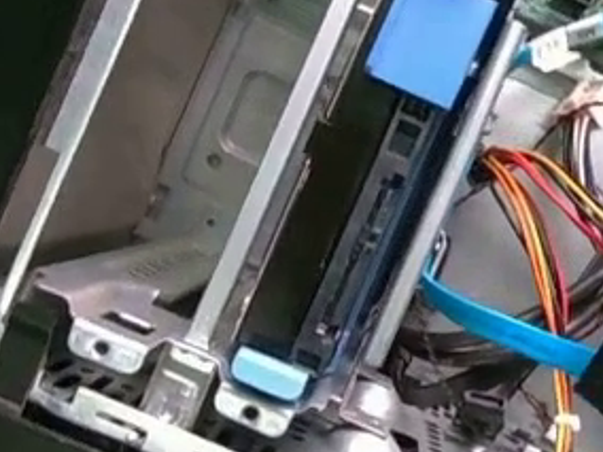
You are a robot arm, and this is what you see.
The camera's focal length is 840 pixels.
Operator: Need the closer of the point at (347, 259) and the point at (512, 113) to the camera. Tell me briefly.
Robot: The point at (347, 259) is closer to the camera.
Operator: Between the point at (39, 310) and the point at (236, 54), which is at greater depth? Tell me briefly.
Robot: The point at (236, 54), it's more distant.
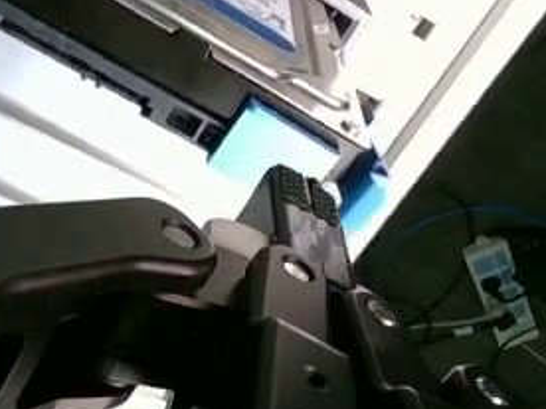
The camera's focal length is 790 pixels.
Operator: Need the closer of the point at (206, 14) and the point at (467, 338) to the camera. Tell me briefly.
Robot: The point at (206, 14) is closer to the camera.
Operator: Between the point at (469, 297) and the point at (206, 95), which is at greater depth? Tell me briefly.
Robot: The point at (469, 297), it's more distant.
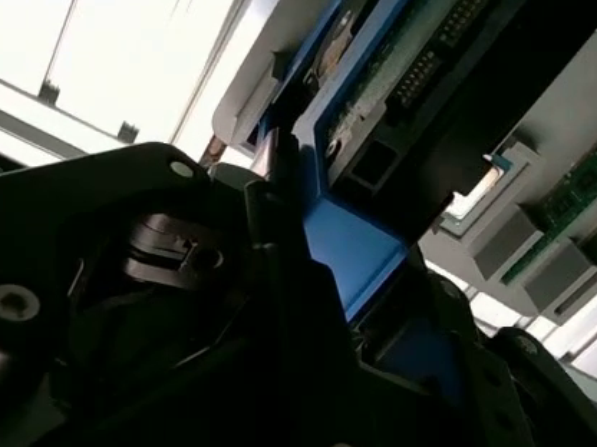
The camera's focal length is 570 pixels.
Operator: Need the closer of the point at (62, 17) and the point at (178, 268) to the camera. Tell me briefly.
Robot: The point at (178, 268) is closer to the camera.
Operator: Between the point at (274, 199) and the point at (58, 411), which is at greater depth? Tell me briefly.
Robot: The point at (274, 199), it's more distant.
